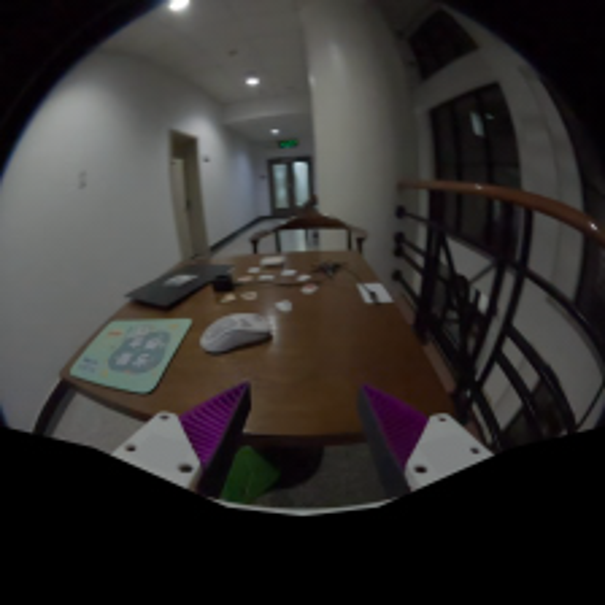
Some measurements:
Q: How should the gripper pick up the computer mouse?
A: Close the fingers gently on its two long sides and lift it straight up, without pressing hard on the buttons.
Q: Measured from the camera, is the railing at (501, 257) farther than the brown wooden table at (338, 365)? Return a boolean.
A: True
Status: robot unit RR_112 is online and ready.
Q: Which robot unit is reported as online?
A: Unit RR_112
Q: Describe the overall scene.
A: A wooden table stands in an indoor hallway with white walls and ceiling lights, and several small items are spread over it. A chair is at the far end, a railing runs along one side, and a door with glass panes is visible down the corridor. Two purple-padded gripper fingers reach in from the bottom.
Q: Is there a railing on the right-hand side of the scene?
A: Yes, a dark metal railing with a wooden handrail runs along the right.
